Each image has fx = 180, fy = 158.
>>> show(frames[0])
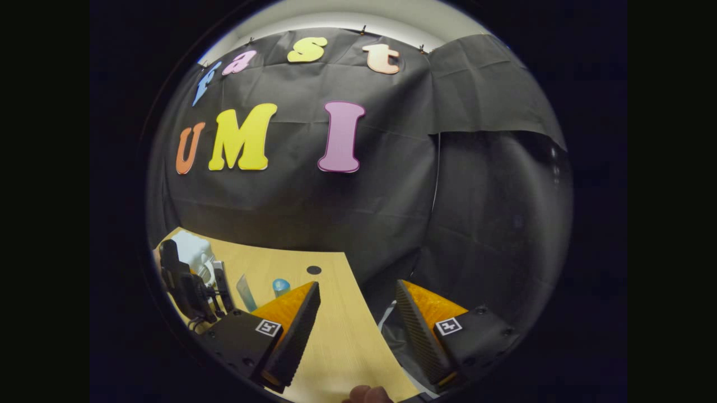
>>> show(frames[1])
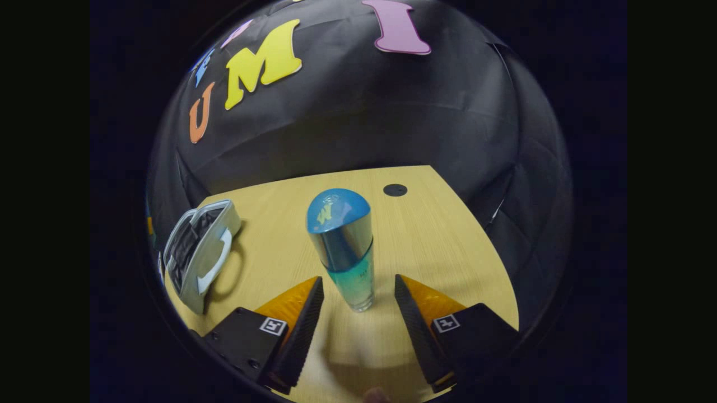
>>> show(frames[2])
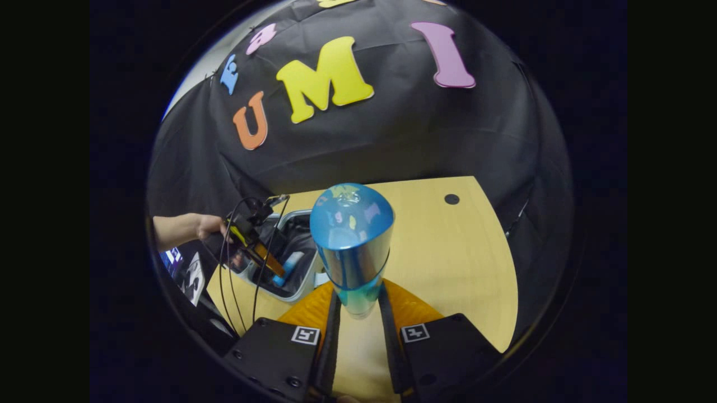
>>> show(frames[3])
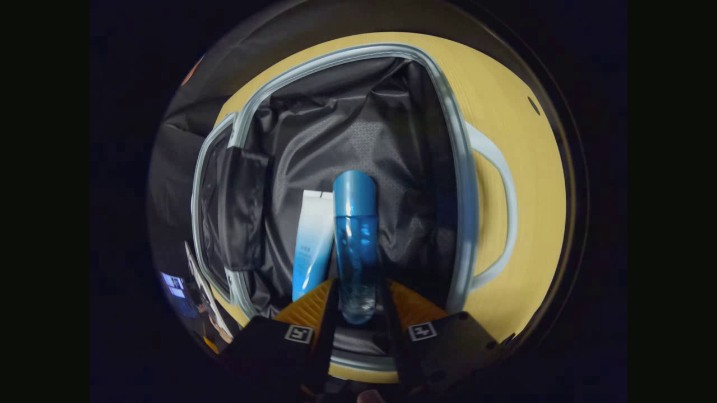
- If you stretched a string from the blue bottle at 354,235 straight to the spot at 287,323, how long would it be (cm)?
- 8.7 centimeters.
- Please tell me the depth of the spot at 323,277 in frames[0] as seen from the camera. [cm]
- 64.3 centimeters.
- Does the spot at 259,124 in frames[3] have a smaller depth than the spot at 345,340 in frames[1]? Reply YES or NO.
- NO.
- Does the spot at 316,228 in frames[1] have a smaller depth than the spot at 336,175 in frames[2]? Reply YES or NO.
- YES.
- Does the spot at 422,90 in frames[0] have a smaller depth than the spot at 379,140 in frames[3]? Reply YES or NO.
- NO.
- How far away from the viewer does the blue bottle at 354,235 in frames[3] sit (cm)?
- 13.9 centimeters.
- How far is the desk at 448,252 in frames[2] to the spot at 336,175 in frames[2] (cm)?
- 61.4 centimeters.
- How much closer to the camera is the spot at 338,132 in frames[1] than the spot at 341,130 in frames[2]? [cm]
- 11.8 centimeters.
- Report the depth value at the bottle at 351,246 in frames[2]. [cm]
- 6.1 centimeters.
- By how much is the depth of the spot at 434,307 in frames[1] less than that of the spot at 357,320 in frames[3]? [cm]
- 4.5 centimeters.
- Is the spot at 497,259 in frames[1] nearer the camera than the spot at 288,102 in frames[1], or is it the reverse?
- The spot at 497,259 in frames[1].
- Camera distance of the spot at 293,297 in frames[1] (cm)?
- 11.5 centimeters.
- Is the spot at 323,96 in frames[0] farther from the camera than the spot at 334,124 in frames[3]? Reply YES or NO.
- YES.
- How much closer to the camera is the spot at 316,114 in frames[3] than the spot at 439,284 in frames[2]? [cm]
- 18.7 centimeters.
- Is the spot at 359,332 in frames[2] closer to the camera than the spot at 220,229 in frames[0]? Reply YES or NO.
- YES.
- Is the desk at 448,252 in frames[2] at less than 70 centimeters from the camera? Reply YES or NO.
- YES.
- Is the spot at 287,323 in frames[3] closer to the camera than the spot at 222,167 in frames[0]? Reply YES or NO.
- YES.
